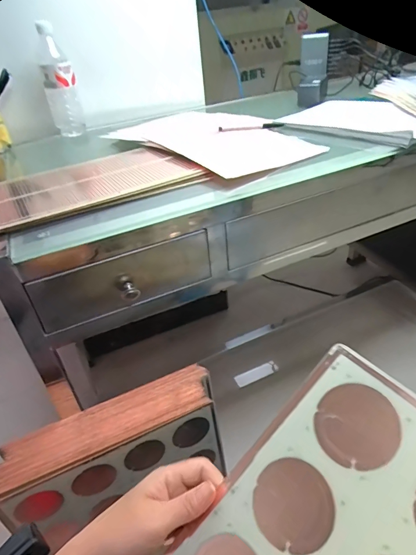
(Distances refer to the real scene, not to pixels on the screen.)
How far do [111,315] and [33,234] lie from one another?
15.7cm

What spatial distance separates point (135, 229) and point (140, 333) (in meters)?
0.851

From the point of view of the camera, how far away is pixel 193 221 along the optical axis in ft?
1.685

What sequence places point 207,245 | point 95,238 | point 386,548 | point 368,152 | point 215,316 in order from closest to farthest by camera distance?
point 386,548, point 95,238, point 207,245, point 368,152, point 215,316

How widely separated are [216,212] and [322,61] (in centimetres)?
72.1

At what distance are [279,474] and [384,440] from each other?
87 mm

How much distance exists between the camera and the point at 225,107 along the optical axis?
104.5 cm

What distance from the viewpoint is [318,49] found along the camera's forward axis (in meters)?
0.968

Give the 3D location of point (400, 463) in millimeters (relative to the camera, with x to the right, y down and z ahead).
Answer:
(142, 137, 275)

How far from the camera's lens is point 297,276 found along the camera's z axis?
4.788 ft

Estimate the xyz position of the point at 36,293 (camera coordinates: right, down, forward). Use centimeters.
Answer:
(-22.4, 2.1, 48.6)

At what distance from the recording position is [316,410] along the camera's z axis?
318 mm

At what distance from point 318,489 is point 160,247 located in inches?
13.35

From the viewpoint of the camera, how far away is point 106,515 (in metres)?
0.319

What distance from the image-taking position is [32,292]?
0.478 meters

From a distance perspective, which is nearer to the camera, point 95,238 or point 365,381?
point 365,381

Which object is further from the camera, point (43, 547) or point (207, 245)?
point (207, 245)

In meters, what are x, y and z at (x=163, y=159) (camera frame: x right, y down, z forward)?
(-0.077, -0.204, 0.645)

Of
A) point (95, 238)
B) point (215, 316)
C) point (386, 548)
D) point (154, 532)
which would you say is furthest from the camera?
point (215, 316)

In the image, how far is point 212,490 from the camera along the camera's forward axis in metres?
0.316

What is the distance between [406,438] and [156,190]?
0.423 metres

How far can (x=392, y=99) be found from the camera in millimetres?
753
